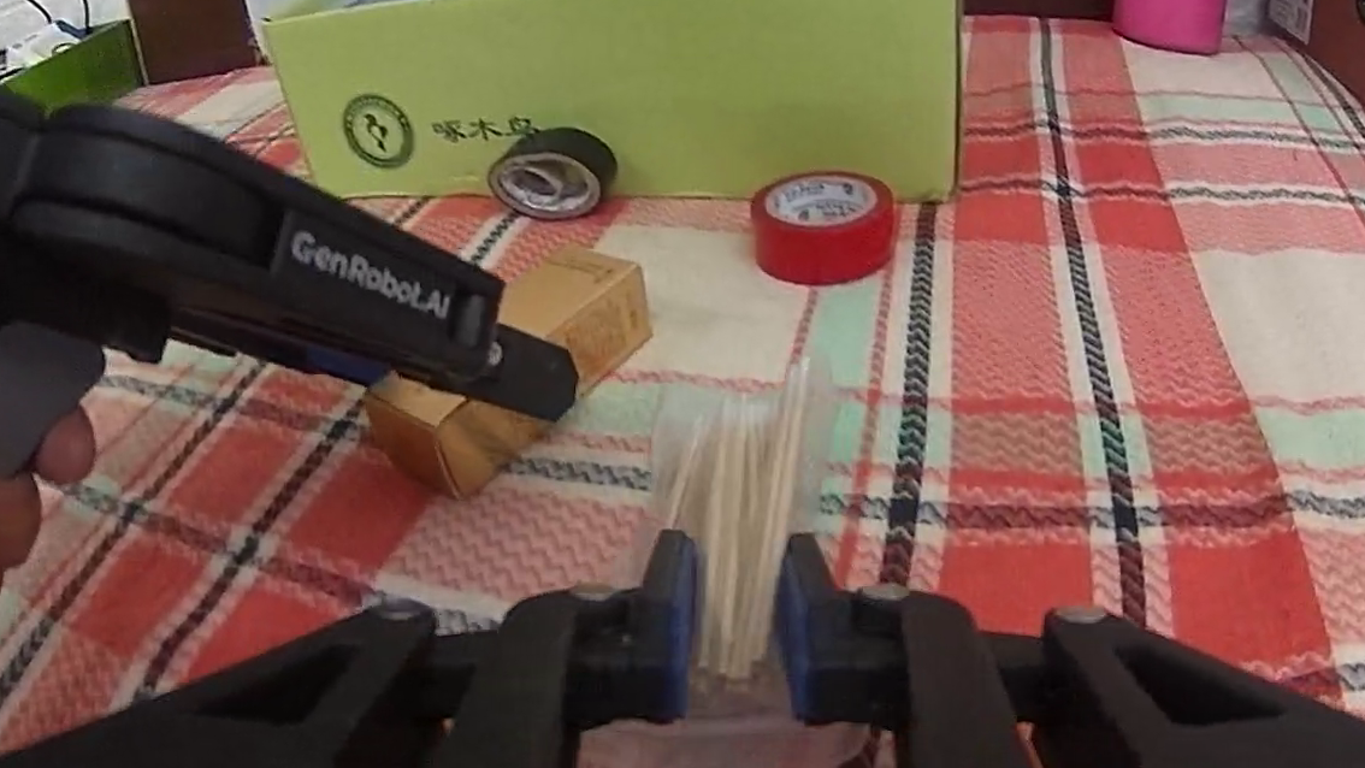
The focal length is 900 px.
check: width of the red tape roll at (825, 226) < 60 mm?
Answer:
yep
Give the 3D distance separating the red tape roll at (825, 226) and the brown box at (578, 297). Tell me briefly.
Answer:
Straight line: 81 mm.
